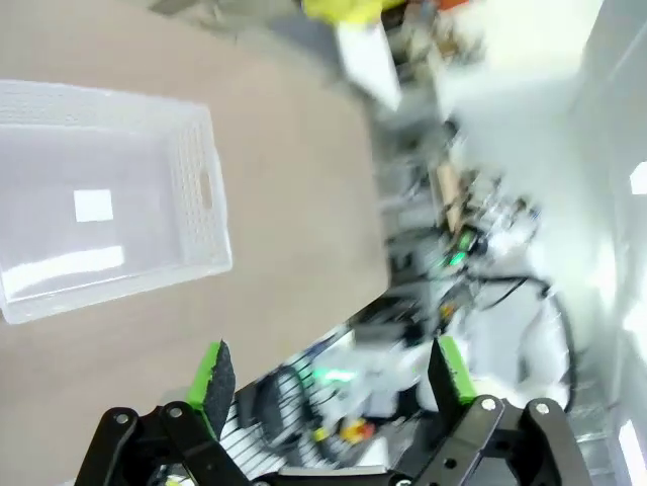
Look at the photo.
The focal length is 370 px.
Operator: From where this photo was taken, how far away is point (244, 434)? Tell me briefly.
Robot: Around 70.6 centimetres.
Operator: From where this photo was taken, how far away is point (557, 130)? Tell me briefly.
Robot: Around 296.7 centimetres.
Operator: From where this photo was taken, how far away is point (541, 140)? Tell me briefly.
Robot: Around 309.2 centimetres.
Operator: From where this photo was taken, how far away is point (598, 343)? Tell me briefly.
Robot: Around 296.2 centimetres.
